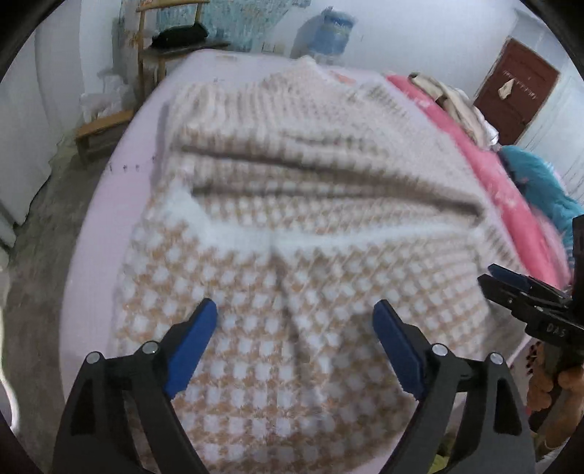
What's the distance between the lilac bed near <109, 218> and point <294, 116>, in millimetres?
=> about 194 millimeters
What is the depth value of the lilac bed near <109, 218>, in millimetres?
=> about 128 millimeters
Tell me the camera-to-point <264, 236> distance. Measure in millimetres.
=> about 137 millimeters
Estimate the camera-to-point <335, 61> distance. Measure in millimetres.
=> about 1195 millimeters
